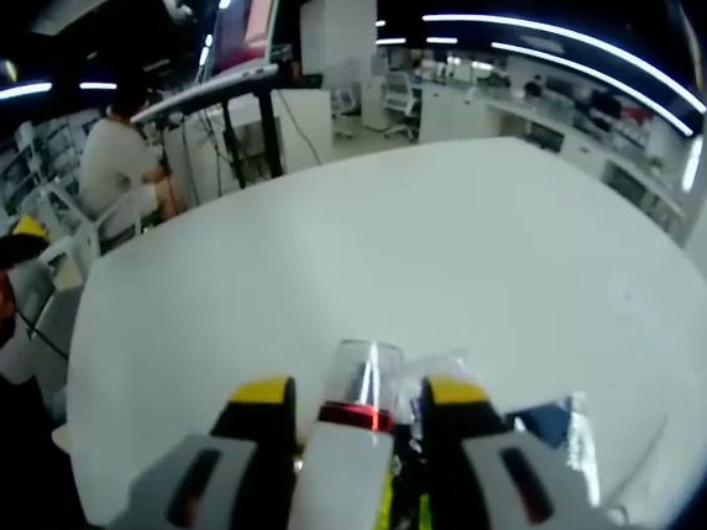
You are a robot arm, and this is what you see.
(1) Depth-wise, the white bottle at (356, 409) or point (157, 208): which comes first?
Solution: the white bottle at (356, 409)
(2) quick check: point (434, 363) or point (496, 283) closer to cam?
Solution: point (434, 363)
(3) how far is the white bottle at (356, 409) from the blue label at (544, 426) in real life
Solution: 13.3 cm
(4) Does the blue label at (544, 426) lie beyond 6 cm of the camera? (yes/no)
Solution: yes
(5) Between point (434, 363) and point (556, 173), how far is it?
Solution: 60.5 cm
(6) what is distance of point (307, 80) to the camera
Solution: 352.6 cm
(7) Estimate depth: point (297, 347).
Solution: 17.5 cm
(8) Let me know the depth of point (404, 158).
Solution: 44.3 cm
